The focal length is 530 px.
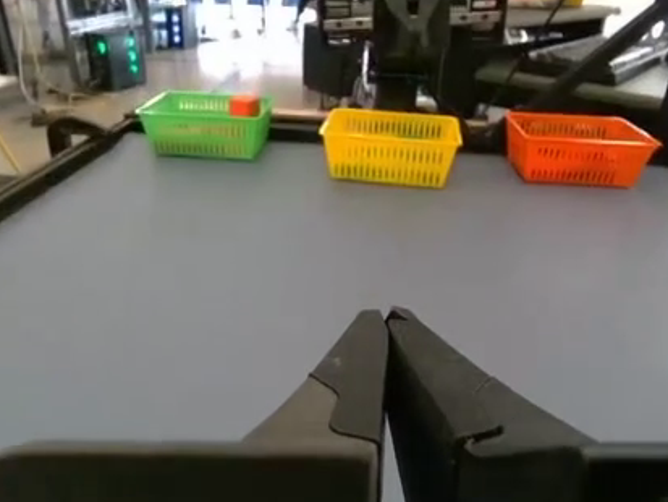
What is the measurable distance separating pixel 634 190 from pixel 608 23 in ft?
2.734

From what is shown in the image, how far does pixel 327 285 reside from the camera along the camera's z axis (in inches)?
15.91

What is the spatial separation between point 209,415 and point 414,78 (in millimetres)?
523

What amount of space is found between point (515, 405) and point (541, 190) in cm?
56.9

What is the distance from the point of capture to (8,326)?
348 millimetres

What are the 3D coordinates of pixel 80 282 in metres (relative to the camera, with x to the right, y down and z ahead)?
(-0.193, 0.024, 0.397)

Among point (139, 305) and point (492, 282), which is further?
point (492, 282)

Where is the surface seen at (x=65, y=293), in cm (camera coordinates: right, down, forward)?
(-19.7, 3.1, 38.3)

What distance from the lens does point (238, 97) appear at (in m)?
0.665

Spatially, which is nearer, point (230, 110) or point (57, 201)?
point (57, 201)

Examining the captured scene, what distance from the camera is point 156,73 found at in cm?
419.5

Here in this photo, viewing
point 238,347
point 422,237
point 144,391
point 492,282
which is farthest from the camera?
point 422,237

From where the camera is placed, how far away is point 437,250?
1.499 feet

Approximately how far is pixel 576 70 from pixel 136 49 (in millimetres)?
4329

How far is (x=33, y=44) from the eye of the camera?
426.9cm

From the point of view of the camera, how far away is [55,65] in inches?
176.43

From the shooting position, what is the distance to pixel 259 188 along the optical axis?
0.568 meters

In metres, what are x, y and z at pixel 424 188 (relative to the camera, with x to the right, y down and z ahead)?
(0.101, -0.069, 0.582)

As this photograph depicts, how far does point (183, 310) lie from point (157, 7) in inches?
186.77

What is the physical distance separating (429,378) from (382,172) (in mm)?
516

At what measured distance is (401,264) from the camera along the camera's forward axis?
17.13 inches

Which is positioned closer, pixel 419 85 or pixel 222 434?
pixel 222 434

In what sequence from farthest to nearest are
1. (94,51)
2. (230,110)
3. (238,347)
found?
(94,51) > (230,110) > (238,347)
